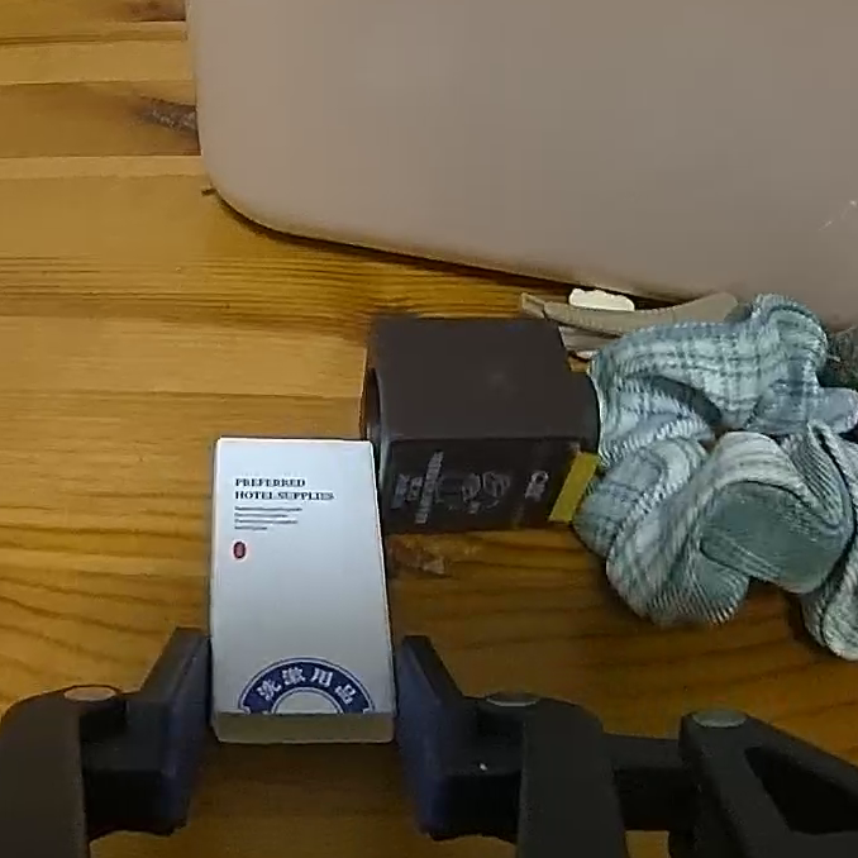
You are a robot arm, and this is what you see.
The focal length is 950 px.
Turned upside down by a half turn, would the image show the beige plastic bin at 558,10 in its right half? No
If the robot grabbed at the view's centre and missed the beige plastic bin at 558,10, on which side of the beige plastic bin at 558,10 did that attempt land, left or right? Left
